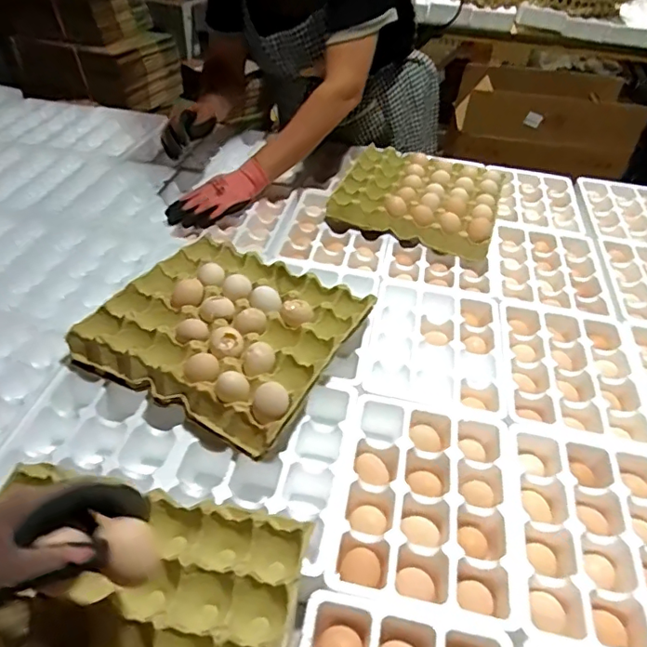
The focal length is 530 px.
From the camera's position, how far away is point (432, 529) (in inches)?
22.67

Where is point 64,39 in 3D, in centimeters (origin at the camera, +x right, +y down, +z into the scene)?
(-57.6, -63.1, 117.0)

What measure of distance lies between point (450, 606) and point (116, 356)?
1.494 feet

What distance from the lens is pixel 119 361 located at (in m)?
0.637

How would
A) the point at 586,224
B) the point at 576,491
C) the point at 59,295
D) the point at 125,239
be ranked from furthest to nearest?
the point at 586,224 > the point at 125,239 > the point at 59,295 > the point at 576,491

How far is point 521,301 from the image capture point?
2.774 feet

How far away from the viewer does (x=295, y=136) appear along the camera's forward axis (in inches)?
37.25

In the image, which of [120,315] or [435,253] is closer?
[120,315]

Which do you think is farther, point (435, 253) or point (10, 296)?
point (435, 253)

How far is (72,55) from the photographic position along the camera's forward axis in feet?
3.682

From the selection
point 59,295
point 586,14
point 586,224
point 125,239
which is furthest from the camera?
point 586,14

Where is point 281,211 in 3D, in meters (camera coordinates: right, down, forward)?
(-0.079, -0.209, 0.979)

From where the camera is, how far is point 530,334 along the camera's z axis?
796 mm

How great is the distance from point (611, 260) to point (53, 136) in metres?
1.097

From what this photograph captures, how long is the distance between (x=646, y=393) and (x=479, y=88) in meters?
1.524

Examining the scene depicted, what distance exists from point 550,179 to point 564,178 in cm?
3.5

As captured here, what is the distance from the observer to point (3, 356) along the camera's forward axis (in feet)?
2.190

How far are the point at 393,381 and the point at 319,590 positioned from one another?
28.9 cm

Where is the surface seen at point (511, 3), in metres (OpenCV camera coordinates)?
(0.862, -1.466, 2.408)

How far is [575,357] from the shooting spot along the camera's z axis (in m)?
0.776

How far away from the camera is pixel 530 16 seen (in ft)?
7.519

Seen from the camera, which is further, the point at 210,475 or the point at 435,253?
the point at 435,253
